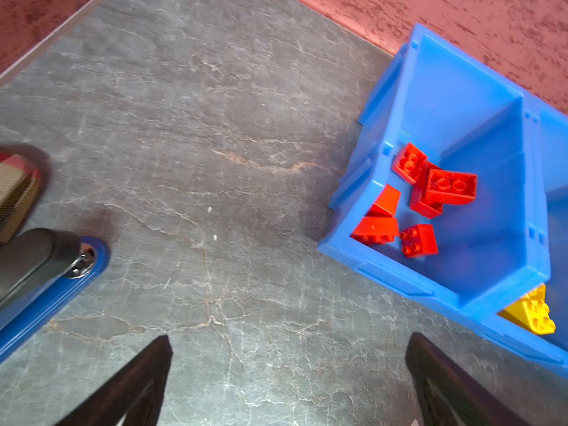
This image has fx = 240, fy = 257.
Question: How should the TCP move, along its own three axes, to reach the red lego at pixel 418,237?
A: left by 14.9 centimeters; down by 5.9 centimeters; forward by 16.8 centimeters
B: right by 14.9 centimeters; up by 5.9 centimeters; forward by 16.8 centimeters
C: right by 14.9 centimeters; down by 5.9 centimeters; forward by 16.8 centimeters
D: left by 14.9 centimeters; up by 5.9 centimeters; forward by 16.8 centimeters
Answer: C: right by 14.9 centimeters; down by 5.9 centimeters; forward by 16.8 centimeters

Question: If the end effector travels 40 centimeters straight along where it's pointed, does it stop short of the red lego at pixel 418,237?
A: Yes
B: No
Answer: B: No

